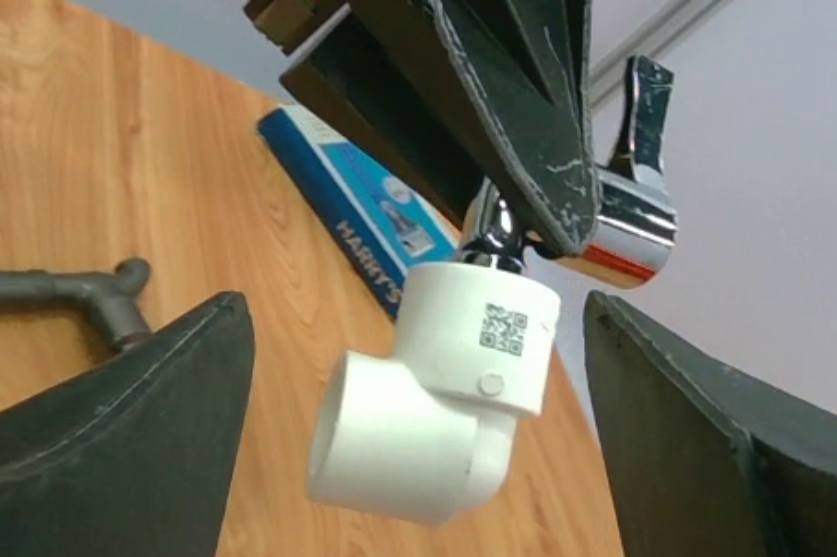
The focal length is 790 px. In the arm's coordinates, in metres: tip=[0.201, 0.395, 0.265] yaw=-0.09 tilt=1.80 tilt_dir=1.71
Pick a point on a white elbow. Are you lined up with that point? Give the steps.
White elbow: at (436, 402)
Where the gripper would land if lowered straight down: below the image
Gap right in the image ≈ 0.026 m
Gap up in the image ≈ 0.008 m
Image right, in the arm's axes = (cos(yaw), sin(yaw)) = (cos(-0.09), sin(-0.09)) = (0.996, -0.090)
Image up, in the arm's axes = (-sin(yaw), cos(yaw)) = (0.090, 0.996)
Move = gap right × image right + gap up × image up = 0.026 × (0.996, -0.090) + 0.008 × (0.090, 0.996) = (0.027, 0.006) m
Target = tip + move = (0.201, 0.395) + (0.027, 0.006) = (0.228, 0.401) m
Distance to move = √(0.027² + 0.006²) = 0.028 m
Lined up (within 0.02 m)? 0.028 ≥ 0.02, so no
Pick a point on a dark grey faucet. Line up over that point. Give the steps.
Dark grey faucet: at (48, 292)
Where the gripper would land if lowered straight down: below the image
Gap right in the image ≈ -0.035 m
Gap up in the image ≈ 0.190 m
Image right, in the arm's axes = (cos(yaw), sin(yaw)) = (cos(-0.09), sin(-0.09)) = (0.996, -0.090)
Image up, in the arm's axes = (-sin(yaw), cos(yaw)) = (0.090, 0.996)
Move = gap right × image right + gap up × image up = -0.035 × (0.996, -0.090) + 0.190 × (0.090, 0.996) = (-0.018, 0.192) m
Target = tip + move = (0.201, 0.395) + (-0.018, 0.192) = (0.183, 0.587) m
Distance to move = √((-0.018)² + 0.192²) = 0.193 m
Already lined up (within 0.02 m)? 0.193 ≥ 0.02, so no
